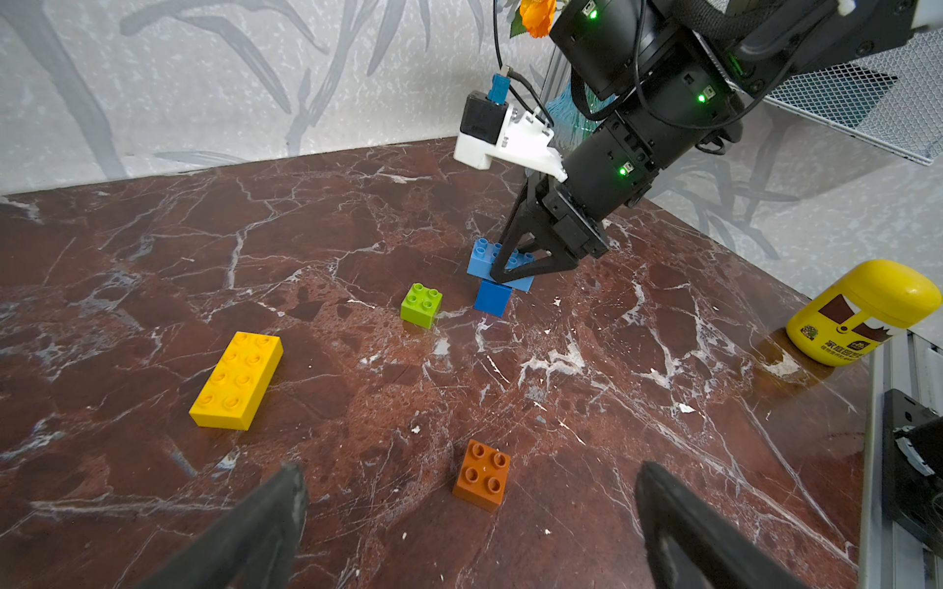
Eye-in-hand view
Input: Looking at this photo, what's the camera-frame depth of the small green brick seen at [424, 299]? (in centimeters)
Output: 32.3
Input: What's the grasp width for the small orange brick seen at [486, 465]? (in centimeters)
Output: 3.2
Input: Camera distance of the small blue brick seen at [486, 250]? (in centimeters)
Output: 33.1
